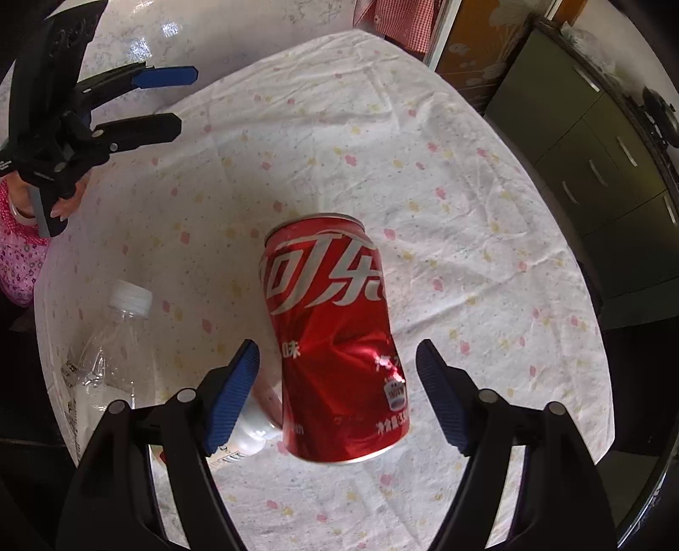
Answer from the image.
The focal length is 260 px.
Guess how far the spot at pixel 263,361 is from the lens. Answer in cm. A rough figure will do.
16 centimeters
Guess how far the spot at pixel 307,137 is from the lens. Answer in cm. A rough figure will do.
20 centimeters
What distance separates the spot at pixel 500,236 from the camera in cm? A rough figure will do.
18 centimeters
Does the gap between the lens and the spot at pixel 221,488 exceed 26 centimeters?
No
